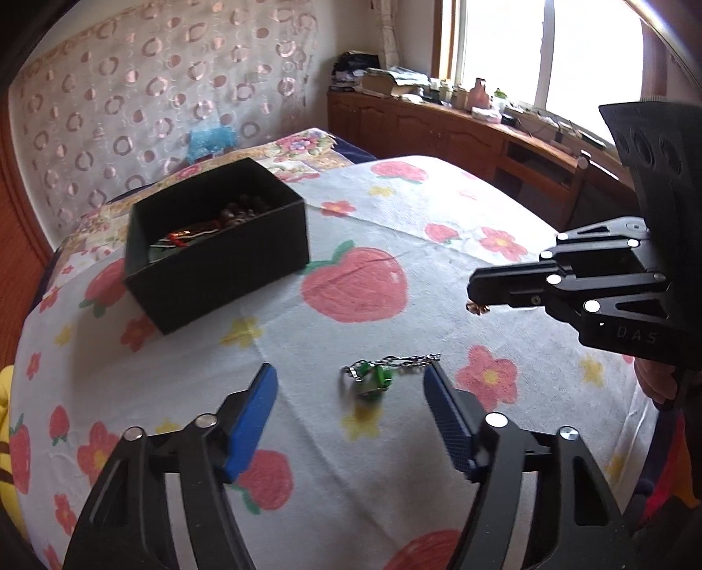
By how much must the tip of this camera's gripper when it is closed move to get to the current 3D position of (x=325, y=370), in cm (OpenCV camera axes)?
(-1.4, 0.6, 1.9)

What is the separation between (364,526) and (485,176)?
1414 millimetres

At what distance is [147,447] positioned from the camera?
0.056 m

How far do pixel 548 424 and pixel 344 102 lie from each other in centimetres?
219.1

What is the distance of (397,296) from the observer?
7.38 inches

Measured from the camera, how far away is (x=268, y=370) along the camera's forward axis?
0.108 metres

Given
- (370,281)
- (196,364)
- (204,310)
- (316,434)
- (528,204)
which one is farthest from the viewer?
(528,204)

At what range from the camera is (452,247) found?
22.7 cm

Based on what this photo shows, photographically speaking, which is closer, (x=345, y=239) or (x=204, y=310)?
(x=204, y=310)

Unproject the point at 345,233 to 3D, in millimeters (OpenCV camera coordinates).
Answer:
(-5, -58, 235)

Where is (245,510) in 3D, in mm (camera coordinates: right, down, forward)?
(-51, 104, 94)

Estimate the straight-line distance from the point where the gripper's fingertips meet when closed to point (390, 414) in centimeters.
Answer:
3.4

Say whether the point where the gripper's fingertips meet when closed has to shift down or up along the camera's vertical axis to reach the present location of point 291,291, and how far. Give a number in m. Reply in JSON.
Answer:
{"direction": "up", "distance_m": 0.039}

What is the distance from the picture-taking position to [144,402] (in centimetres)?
12.4

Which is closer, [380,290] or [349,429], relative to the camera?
[349,429]

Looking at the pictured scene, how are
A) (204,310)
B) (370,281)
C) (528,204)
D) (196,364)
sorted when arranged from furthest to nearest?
1. (528,204)
2. (370,281)
3. (204,310)
4. (196,364)

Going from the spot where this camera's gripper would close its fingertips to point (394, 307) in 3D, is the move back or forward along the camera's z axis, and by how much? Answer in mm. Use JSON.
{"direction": "forward", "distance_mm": 51}

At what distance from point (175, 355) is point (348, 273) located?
138 mm

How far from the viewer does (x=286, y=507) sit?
0.321 ft

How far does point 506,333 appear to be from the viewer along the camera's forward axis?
0.167 meters

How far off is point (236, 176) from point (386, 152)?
1.641 m

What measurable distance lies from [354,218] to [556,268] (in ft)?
0.612

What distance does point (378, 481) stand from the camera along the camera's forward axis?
109 millimetres

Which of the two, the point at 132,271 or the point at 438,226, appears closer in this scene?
the point at 132,271

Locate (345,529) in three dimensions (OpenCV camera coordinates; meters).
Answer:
(-0.002, 0.108, 0.092)

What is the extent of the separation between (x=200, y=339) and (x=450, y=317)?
6.69 inches

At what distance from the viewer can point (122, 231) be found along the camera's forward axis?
0.741m
